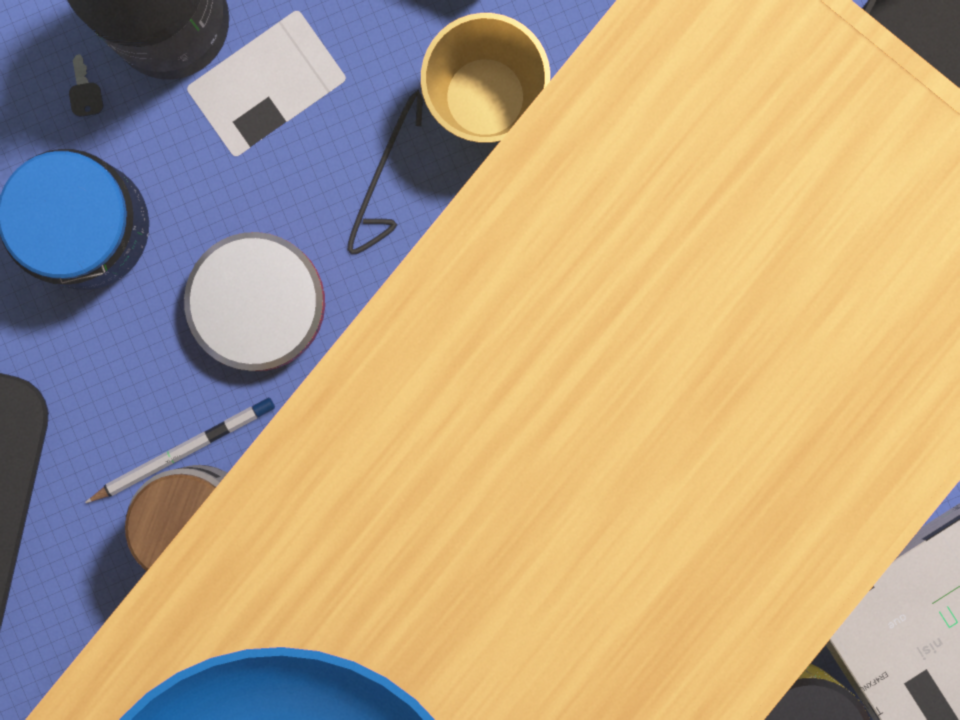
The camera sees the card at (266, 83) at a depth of 1.60 m.
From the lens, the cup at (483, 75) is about 1.60 m away.
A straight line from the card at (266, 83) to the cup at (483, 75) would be 0.14 m long.
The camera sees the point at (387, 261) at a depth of 1.60 m.
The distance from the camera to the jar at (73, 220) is 1.50 m.
